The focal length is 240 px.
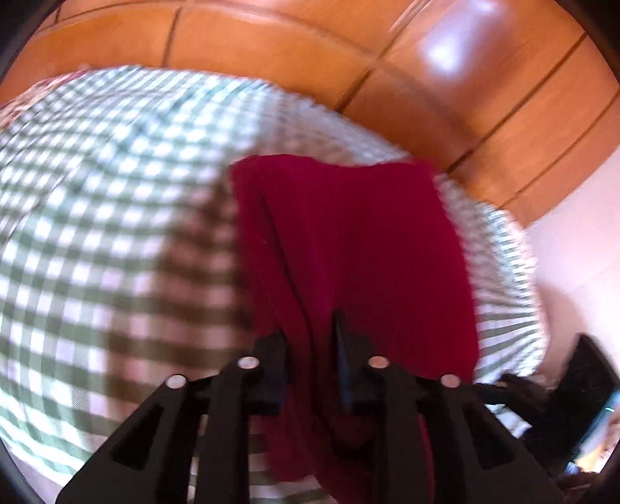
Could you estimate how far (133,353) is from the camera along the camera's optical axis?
0.10 m

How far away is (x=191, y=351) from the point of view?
123 millimetres

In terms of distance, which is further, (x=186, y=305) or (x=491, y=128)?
(x=491, y=128)

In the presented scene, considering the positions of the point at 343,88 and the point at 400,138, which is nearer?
the point at 343,88

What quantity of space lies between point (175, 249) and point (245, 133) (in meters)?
0.17

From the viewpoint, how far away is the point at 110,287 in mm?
114

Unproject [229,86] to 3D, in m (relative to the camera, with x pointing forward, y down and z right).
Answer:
(0.287, -0.273, -0.124)

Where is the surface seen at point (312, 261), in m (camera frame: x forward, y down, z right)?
(0.132, 0.000, 0.002)

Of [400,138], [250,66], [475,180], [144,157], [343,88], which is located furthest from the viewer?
[475,180]

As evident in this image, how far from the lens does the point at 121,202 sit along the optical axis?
0.478 ft

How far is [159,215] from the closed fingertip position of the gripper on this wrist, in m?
0.14

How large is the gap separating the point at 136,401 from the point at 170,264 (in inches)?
3.63

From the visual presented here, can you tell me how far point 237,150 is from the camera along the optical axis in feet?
0.75

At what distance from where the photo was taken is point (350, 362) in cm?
8.1

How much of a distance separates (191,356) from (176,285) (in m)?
0.05

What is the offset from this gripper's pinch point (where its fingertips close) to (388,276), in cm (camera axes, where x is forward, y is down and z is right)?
(4.1, -2.3, 5.9)

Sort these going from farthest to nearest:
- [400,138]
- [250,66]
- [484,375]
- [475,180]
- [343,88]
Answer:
[475,180]
[400,138]
[343,88]
[250,66]
[484,375]

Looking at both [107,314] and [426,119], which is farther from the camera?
[426,119]

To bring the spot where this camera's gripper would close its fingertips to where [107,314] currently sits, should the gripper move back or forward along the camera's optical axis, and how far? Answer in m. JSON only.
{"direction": "back", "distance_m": 0.024}

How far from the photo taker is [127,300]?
0.381 feet

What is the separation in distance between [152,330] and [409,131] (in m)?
0.61

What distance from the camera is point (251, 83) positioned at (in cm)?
33.7

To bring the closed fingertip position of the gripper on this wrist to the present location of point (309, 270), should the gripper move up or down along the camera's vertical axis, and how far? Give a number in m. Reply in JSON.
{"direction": "up", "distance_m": 0.029}

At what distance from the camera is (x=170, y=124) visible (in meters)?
0.20

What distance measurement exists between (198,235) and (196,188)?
0.168 feet

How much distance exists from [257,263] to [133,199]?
0.427 ft

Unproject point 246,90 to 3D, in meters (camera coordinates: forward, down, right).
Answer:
(0.320, -0.288, -0.106)
